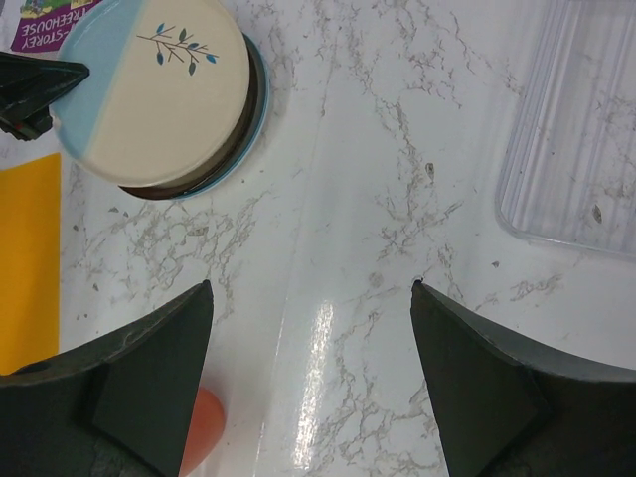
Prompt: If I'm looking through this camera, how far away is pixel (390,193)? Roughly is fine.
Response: ~35 cm

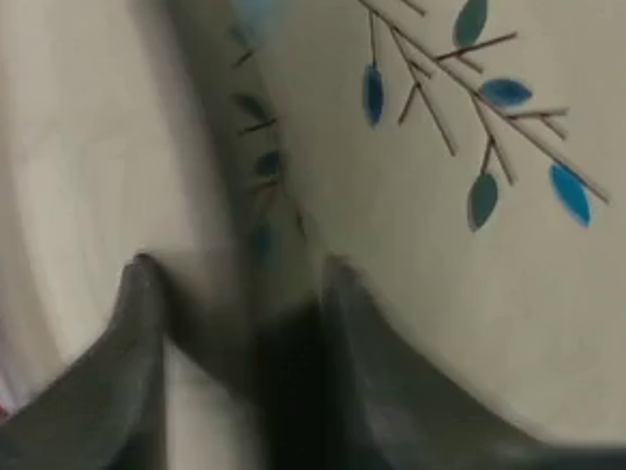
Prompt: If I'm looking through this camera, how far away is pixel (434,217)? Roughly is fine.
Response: ~19 cm

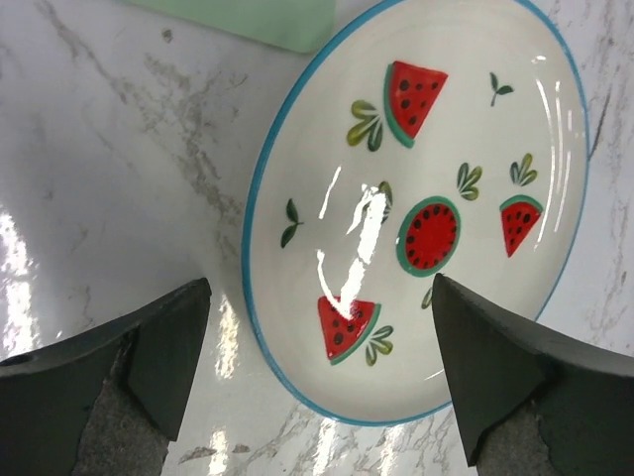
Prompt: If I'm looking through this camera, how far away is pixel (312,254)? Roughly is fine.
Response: ~16 cm

